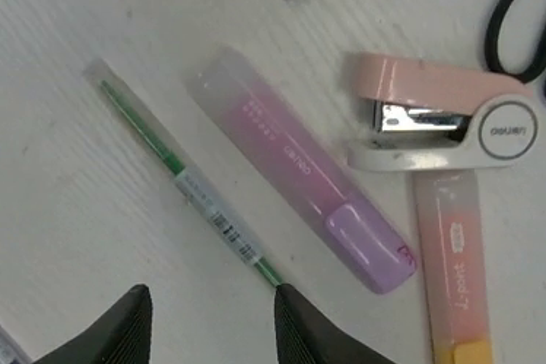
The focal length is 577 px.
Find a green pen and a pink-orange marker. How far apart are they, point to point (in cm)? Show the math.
Green pen: pixel (184, 179), depth ≈ 22.8 cm
Pink-orange marker: pixel (454, 285), depth ≈ 23.3 cm
Offset in the image plane ≈ 11.8 cm
Depth offset = 23.3 - 22.8 = 0.5 cm
Distance = √(offset in the image plane² + depth offset²) = √(11.8² + 0.5²) = 11.8 cm
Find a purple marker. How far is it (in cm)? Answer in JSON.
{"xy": [299, 168], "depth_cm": 21.8}
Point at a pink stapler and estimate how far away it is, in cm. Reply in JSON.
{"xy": [440, 115], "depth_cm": 20.6}
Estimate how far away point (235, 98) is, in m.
0.213
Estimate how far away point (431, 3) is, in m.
0.213
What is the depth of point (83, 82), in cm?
22.1
